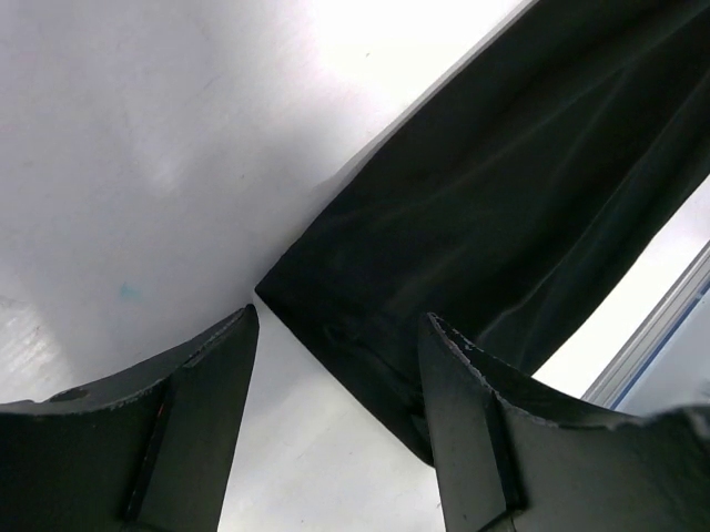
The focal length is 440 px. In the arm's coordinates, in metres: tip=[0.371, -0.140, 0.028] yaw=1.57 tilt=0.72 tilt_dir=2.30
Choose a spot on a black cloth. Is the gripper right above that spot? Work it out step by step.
Black cloth: pixel (506, 207)
Spot straight below the gripper: (311, 299)
Gap right in the image ~ 0.101 m
Gap up in the image ~ 0.021 m
Image right, in the arm's axes = (cos(yaw), sin(yaw)) = (cos(1.57), sin(1.57)) = (0.001, 1.000)
Image up, in the arm's axes = (-sin(yaw), cos(yaw)) = (-1.000, 0.001)
Move = gap right * image right + gap up * image up = 0.101 * (0.001, 1.000) + 0.021 * (-1.000, 0.001) = (-0.021, 0.101) m
Goal = tip + move = (0.371, -0.140) + (-0.021, 0.101) = (0.350, -0.039) m
Length of the move = sqrt((-0.021)**2 + 0.101**2) = 0.103 m
Lined up (within 0.02 m)? 0.103 >= 0.02, so no
